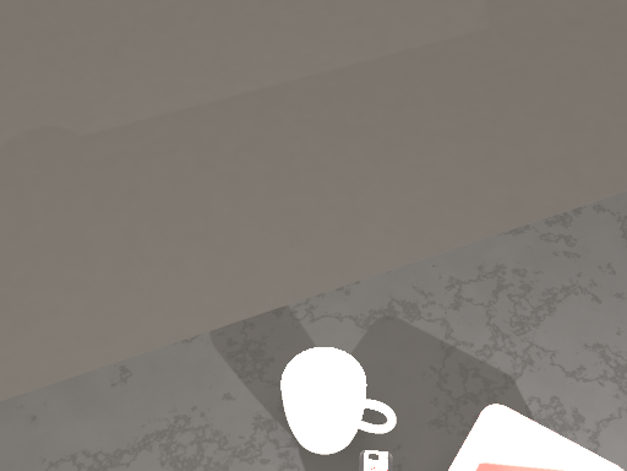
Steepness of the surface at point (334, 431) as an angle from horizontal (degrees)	88
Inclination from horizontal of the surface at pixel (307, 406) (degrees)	1
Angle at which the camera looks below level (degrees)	49
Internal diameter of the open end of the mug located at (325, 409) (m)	0.092
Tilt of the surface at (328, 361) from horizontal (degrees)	88
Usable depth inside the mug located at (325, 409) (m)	0.089
